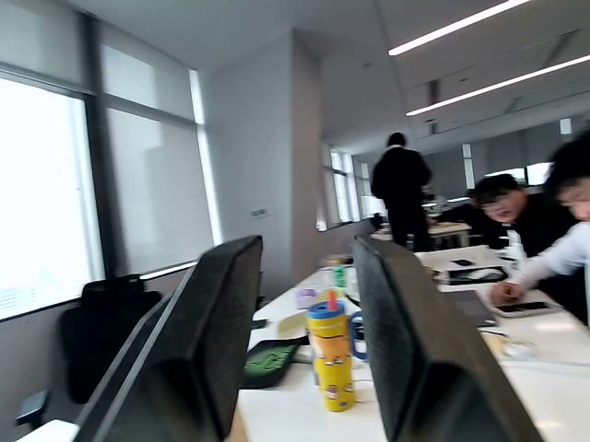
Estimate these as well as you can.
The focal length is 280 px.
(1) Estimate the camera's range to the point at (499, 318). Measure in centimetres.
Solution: 83.7 centimetres.
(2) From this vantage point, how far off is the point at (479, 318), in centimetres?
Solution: 85.2 centimetres.
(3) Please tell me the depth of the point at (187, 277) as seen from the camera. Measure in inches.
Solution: 2.7 inches.
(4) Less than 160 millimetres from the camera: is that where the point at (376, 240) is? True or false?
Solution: True.
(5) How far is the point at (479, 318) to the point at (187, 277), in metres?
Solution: 1.001 metres.
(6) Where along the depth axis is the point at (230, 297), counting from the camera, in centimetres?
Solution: 6.8 centimetres.
